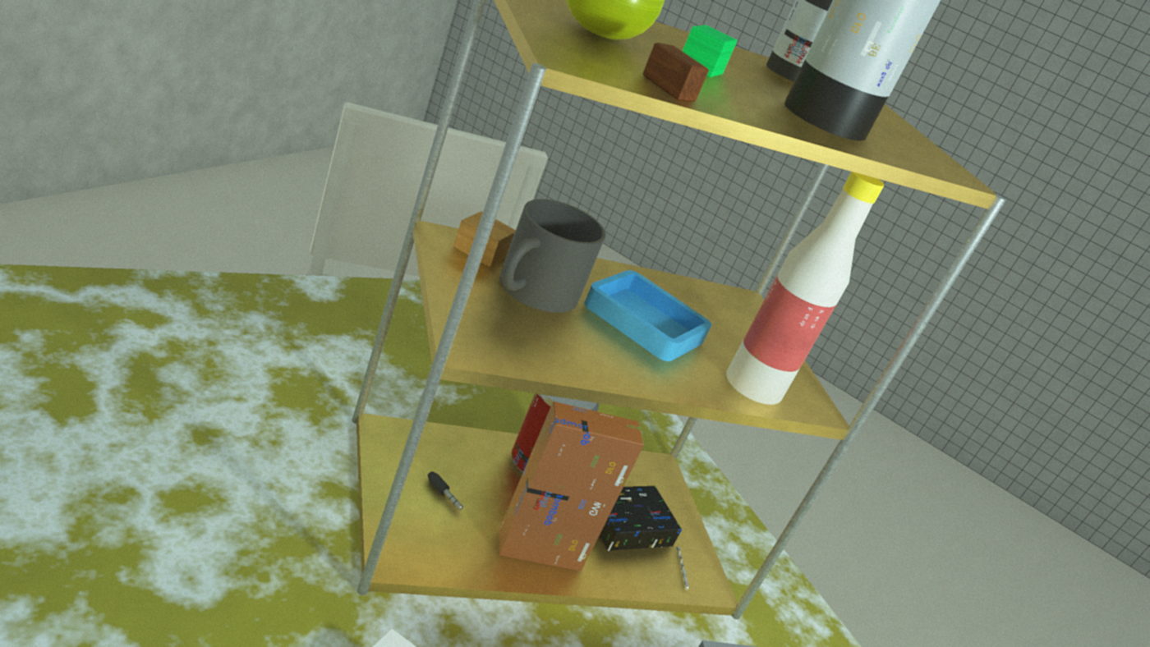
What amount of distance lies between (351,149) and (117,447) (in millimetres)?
1026

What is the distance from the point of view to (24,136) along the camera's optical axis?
2579 millimetres

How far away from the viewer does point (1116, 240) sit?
2.867 m

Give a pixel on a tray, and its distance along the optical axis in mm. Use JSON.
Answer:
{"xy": [647, 314], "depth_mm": 972}

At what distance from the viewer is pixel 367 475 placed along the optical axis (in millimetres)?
1022

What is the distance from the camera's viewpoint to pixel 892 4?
0.726m

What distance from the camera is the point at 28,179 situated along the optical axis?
2659 millimetres

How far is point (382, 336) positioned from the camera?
3.424 feet

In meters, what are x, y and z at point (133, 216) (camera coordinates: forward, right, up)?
(2.805, -1.308, 0.317)

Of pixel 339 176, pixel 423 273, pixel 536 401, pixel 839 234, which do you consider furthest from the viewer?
pixel 339 176

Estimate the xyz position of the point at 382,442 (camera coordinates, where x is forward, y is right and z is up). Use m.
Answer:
(1.074, -0.218, -0.135)

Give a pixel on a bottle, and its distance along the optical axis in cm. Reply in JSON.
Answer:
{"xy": [802, 297], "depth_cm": 85.1}

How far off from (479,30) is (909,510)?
7.961ft

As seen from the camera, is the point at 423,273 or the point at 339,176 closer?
the point at 423,273

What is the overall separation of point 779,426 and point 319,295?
68.9 centimetres

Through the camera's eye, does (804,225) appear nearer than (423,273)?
No

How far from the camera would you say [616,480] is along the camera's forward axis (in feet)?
3.106

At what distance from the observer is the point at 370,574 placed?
2.920 ft

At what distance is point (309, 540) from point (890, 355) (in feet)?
9.033
